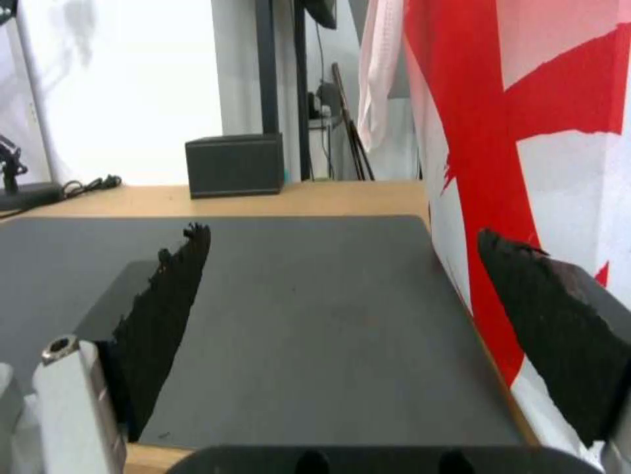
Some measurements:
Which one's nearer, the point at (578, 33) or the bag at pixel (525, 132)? The point at (578, 33)
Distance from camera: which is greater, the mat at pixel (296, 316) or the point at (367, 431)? The mat at pixel (296, 316)
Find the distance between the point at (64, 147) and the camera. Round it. 0.91 metres
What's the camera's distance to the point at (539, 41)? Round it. 0.14 metres
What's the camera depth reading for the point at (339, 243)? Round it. 0.48 metres
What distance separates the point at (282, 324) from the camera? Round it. 0.32 metres
